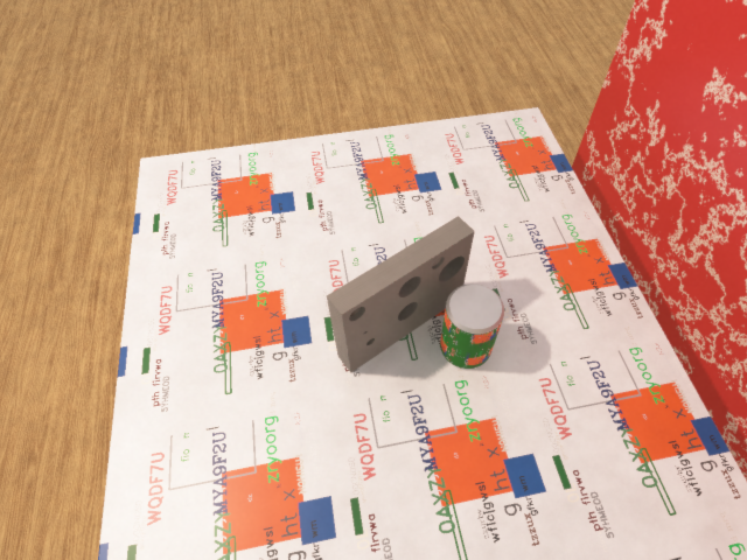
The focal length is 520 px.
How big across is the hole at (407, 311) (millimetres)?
34
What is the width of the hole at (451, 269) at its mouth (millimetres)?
46
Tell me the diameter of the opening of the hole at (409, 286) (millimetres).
36
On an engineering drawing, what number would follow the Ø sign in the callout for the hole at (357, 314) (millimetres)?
23
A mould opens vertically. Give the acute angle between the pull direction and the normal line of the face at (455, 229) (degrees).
0
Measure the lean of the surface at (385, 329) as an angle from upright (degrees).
0
